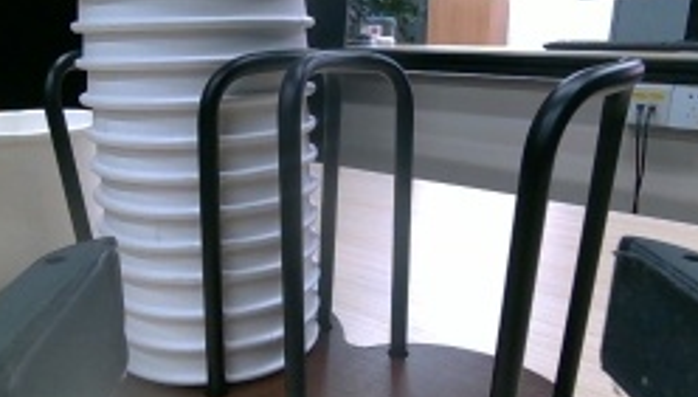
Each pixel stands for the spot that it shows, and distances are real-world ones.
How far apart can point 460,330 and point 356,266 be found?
0.097m

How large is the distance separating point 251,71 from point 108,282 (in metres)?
0.110

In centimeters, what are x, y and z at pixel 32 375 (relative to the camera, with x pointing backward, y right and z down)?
(-6.7, -3.6, 2.0)

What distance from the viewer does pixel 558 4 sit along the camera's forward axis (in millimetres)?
3778

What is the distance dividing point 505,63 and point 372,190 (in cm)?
70.1

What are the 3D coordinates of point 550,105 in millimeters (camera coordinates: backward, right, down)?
(-127, 40, -19)

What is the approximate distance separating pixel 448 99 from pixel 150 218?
151.6cm

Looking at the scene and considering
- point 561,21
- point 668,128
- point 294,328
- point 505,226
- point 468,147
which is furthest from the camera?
point 561,21

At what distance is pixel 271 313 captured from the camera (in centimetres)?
22.2

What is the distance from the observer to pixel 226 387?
0.215 m

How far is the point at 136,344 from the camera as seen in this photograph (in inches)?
8.62

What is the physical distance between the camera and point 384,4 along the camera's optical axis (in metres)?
4.480

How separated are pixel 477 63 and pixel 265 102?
104.3 centimetres

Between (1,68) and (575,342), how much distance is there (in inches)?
49.59

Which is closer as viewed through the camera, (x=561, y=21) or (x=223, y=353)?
(x=223, y=353)

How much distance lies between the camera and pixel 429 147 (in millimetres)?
1704

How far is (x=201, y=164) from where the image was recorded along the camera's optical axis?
19.0 cm

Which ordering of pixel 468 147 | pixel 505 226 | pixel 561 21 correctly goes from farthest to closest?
pixel 561 21, pixel 468 147, pixel 505 226

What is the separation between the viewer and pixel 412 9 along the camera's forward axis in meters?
4.664

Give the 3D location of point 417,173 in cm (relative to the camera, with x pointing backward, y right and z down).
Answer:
(-173.0, 18.8, -6.9)

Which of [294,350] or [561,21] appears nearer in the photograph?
[294,350]

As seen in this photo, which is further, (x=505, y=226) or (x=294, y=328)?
(x=505, y=226)

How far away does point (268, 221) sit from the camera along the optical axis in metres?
0.213
